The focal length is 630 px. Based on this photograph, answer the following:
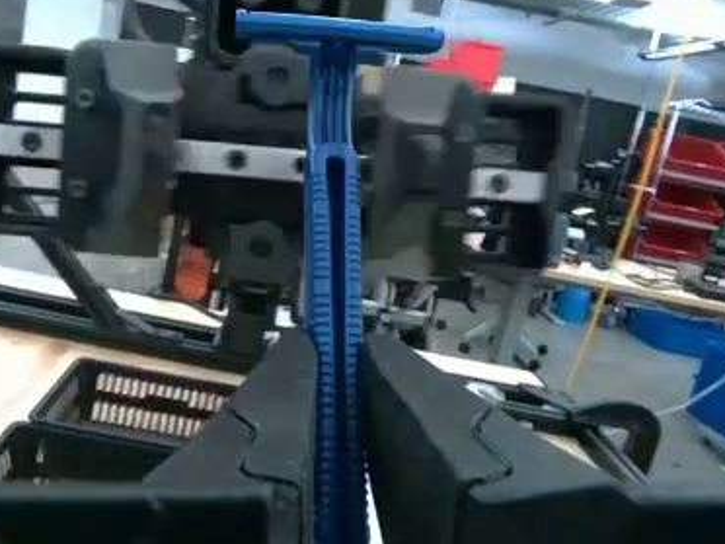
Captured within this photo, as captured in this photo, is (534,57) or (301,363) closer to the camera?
(301,363)

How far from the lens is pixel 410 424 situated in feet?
0.245

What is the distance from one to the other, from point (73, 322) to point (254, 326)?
0.631 ft

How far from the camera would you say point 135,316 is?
67.9 cm

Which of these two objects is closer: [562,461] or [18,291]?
[562,461]

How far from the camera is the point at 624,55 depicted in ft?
16.424

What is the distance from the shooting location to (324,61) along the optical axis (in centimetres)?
10.9

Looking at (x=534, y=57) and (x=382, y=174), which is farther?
(x=534, y=57)

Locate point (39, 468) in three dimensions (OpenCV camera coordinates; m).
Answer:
(-0.207, 0.127, 0.381)

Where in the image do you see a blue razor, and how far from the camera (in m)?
[324, 244], 0.106 m

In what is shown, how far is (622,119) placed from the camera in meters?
4.954

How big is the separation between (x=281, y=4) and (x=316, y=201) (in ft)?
0.403

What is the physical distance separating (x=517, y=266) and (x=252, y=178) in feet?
0.301

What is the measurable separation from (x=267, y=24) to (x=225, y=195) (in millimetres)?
91

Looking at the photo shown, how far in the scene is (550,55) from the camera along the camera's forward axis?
494.8cm

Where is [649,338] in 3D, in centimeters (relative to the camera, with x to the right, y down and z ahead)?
(178.9, 41.3, 427.3)

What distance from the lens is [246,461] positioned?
0.062 metres

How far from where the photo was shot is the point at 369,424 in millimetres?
90
